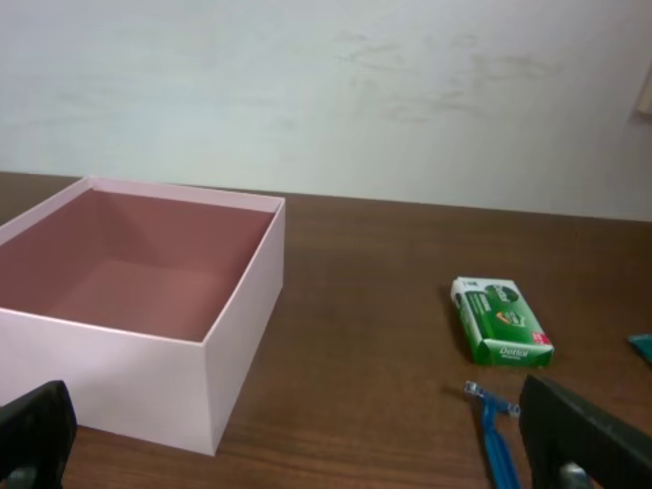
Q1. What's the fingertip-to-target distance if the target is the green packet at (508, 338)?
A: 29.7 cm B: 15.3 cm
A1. A

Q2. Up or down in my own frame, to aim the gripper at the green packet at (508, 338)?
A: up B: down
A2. B

